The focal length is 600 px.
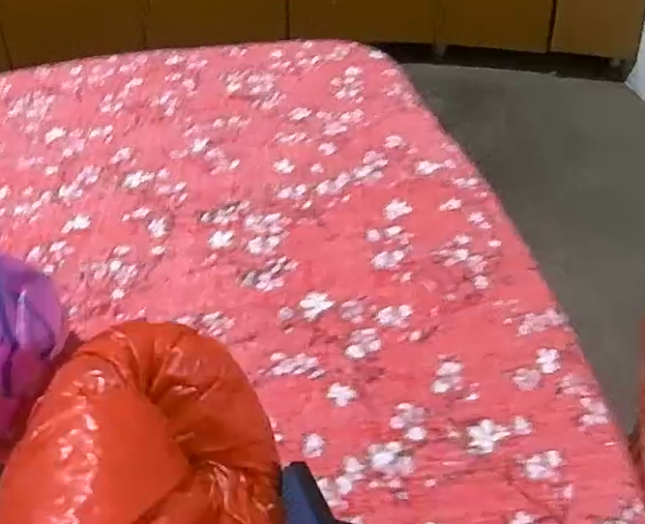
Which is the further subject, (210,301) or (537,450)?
(210,301)

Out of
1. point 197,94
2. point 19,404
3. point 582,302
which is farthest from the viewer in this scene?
point 582,302

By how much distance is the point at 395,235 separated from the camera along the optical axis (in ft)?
0.767

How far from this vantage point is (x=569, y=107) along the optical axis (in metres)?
1.546

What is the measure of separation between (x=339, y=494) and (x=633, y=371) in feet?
2.919

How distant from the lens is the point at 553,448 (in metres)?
0.164

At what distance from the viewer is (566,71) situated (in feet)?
5.765

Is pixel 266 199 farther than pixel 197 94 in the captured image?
No

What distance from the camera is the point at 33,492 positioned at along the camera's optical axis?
7.7 centimetres

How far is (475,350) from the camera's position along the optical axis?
0.191 meters

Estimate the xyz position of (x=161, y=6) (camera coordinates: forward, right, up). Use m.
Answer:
(1.389, -0.373, 0.666)

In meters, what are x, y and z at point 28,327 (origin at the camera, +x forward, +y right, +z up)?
(0.139, -0.075, -0.016)

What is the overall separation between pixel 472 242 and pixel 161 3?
1394mm

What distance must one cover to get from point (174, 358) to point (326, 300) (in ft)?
0.331

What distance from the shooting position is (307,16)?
1490 mm

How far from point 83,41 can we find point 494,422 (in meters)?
1.530

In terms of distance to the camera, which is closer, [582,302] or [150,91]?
[150,91]

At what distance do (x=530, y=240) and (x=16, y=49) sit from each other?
1.318m

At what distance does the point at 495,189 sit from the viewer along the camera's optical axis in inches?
47.15

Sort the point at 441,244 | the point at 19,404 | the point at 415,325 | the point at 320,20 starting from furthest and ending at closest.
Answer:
the point at 320,20 > the point at 441,244 > the point at 415,325 > the point at 19,404

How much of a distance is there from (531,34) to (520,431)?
1712 mm

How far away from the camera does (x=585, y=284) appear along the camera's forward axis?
3.303ft

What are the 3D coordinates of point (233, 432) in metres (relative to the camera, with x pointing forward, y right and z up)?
(0.108, -0.016, -0.032)
